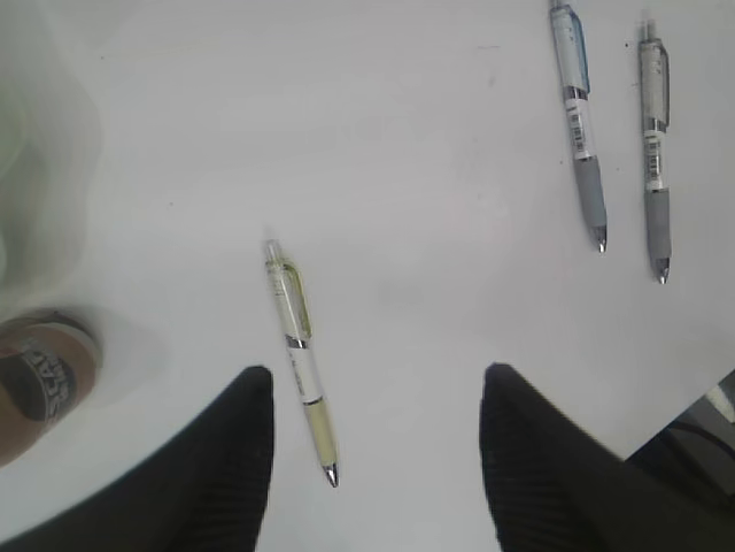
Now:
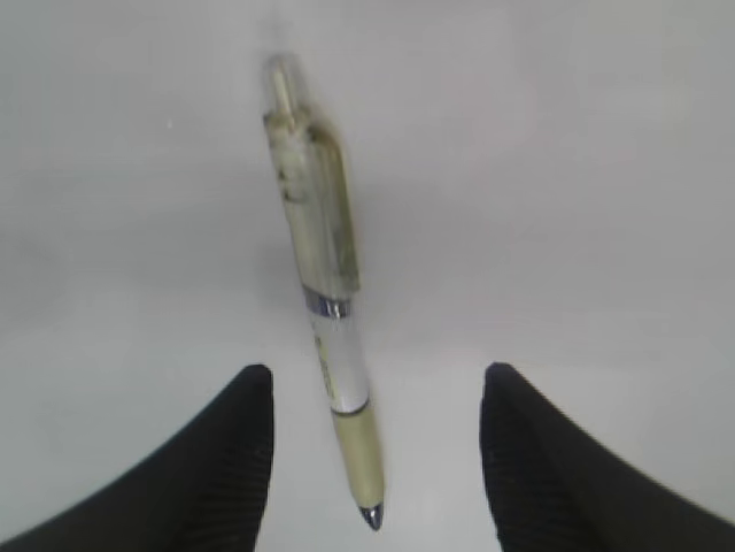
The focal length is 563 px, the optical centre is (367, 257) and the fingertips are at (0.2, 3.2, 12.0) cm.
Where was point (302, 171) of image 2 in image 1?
[282, 282]
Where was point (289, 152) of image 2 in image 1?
[276, 274]
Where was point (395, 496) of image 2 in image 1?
[345, 461]
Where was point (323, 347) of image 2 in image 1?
[296, 365]
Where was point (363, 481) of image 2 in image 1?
[324, 448]
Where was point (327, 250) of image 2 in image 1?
[296, 317]
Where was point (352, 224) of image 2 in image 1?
[305, 306]
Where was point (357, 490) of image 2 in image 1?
[321, 454]
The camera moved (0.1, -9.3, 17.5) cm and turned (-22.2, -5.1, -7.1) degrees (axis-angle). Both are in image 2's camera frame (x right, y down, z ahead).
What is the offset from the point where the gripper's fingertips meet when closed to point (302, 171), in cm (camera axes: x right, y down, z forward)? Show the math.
Match in image 1: (282, 282)
Lens distortion: small
Corrected for the turn = (282, 282) rotated by (22.2, 5.1, 7.1) degrees = (341, 49)
Parallax in y = 49 − 171 = -122 px
Pixels from centre = 49 − 257 = -208 px
Depth = (focal length × move down − pixels from centre × move ahead) / parallax = (563 × (-9.3) − (-208) × 17.5) / (-122) = (-5235.9 − (-3640)) / (-122) = -1595.9 / (-122) = 13.1 cm
Right of the camera = (x − centre x) × depth / focal length = (302 − 367) × 13.1 / 563 = -1.5 cm
Down from the camera = (y − centre y) × depth / focal length = (171 − 257) × 13.1 / 563 = -2.0 cm
Offset = (right, down, depth) − fingertips = (-1.5, -2.0, 13.1) − (0.2, 3.2, 12.0) = (-1.7, -5.2, 1.1) cm
If I closed now, would that point be between the fingertips? no
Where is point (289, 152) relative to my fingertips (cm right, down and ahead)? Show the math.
Match in image 1: (276, 274)
Lens distortion: small
Corrected for the turn = (276, 274) rotated by (22.2, 5.1, 7.1) degrees = (336, 39)
Parallax in y = 39 − 152 = -113 px
Pixels from centre = 39 − 257 = -218 px
Depth = (focal length × move down − pixels from centre × move ahead) / parallax = (563 × (-9.3) − (-218) × 17.5) / (-113) = (-5235.9 − (-3815)) / (-113) = -1420.9 / (-113) = 12.6 cm
Right of the camera = (x − centre x) × depth / focal length = (289 − 367) × 12.6 / 563 = -1.7 cm
Down from the camera = (y − centre y) × depth / focal length = (152 − 257) × 12.6 / 563 = -2.3 cm
Offset = (right, down, depth) − fingertips = (-1.7, -2.3, 12.6) − (0.2, 3.2, 12.0) = (-1.9, -5.5, 0.6) cm
If I closed now, would that point be between the fingertips? no
